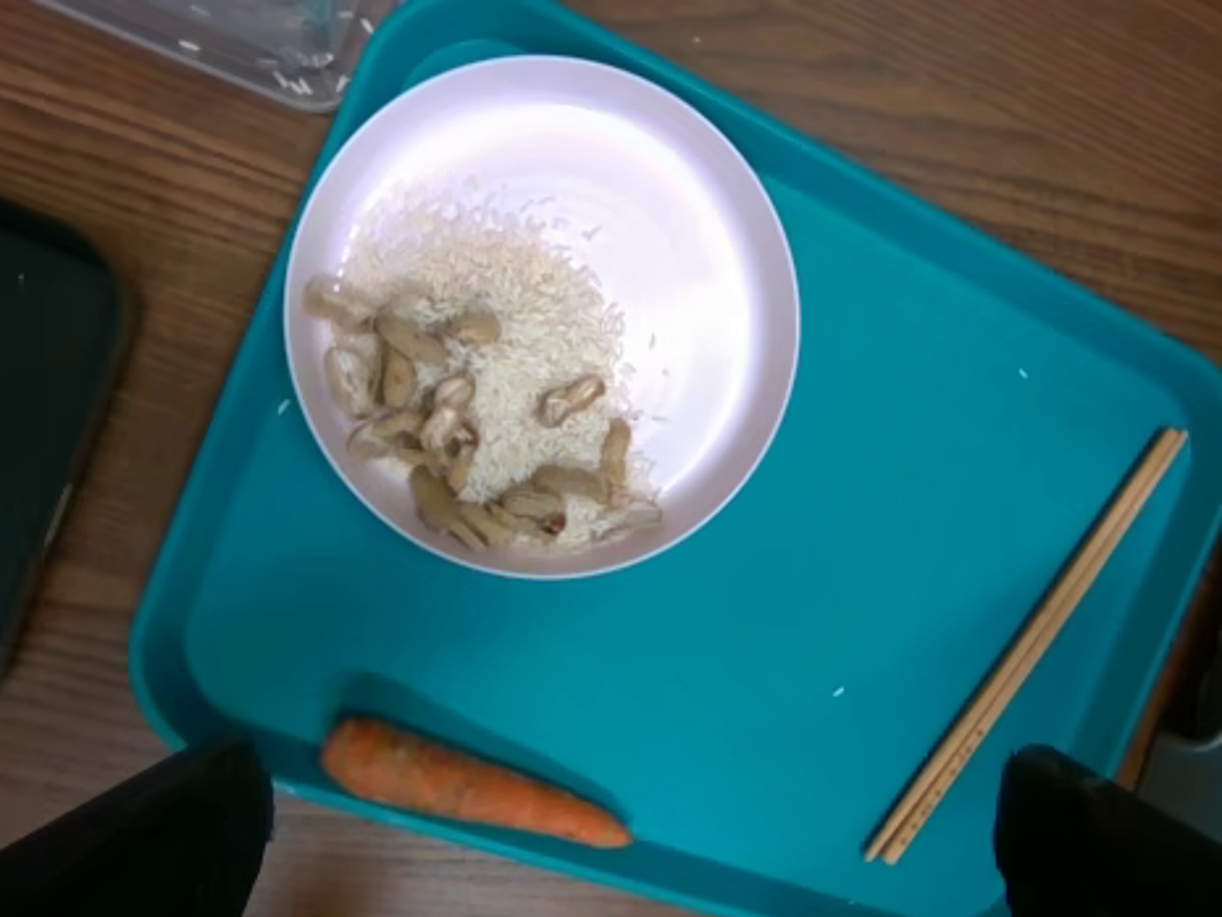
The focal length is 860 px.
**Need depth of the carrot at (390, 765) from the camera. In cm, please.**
31 cm

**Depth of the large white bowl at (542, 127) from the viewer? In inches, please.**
12 in

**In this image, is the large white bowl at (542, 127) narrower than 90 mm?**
no

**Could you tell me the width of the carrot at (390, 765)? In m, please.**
0.02 m

